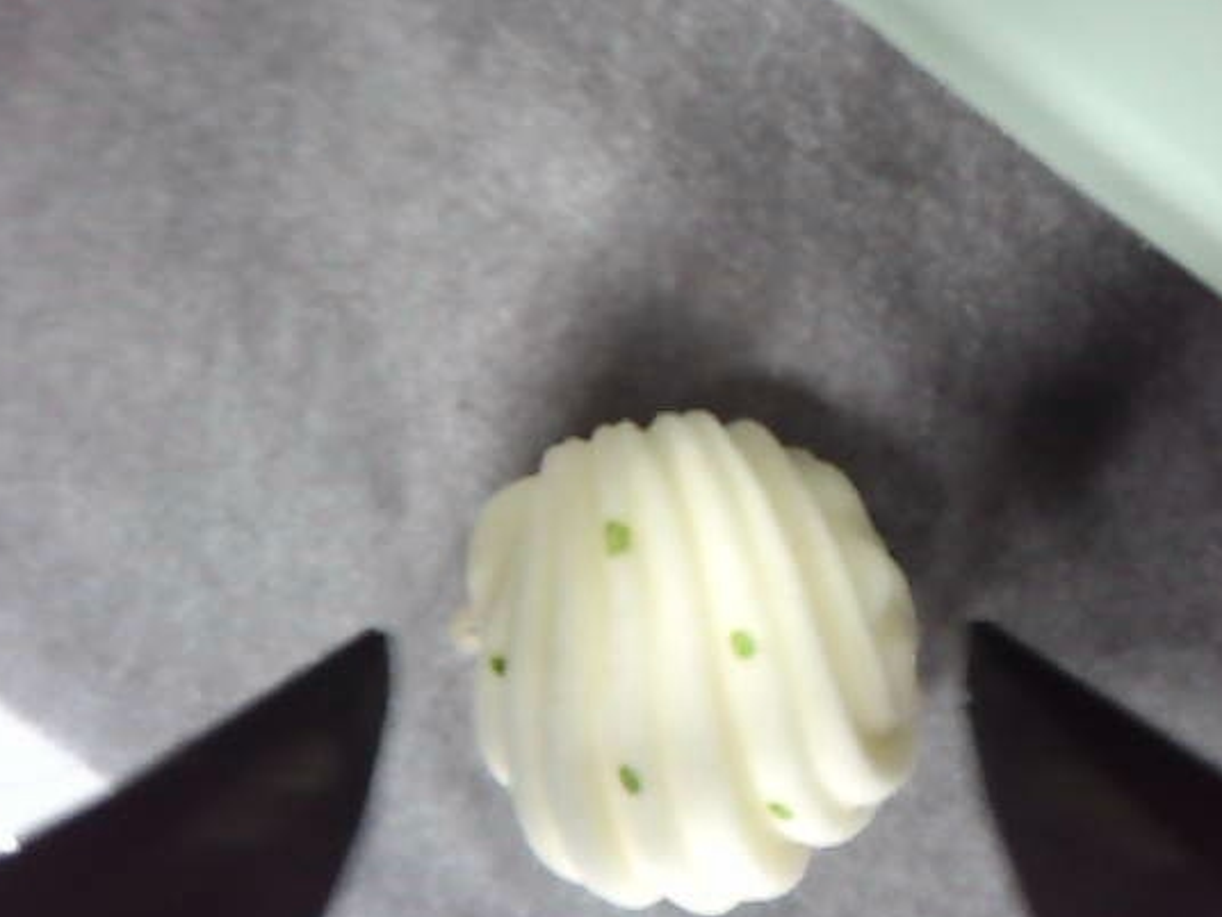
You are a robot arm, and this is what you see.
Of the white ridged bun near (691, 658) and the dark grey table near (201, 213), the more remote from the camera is the dark grey table.
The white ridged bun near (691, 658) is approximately 51 millimetres in width.
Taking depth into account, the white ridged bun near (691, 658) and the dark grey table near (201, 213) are 84 millimetres apart.
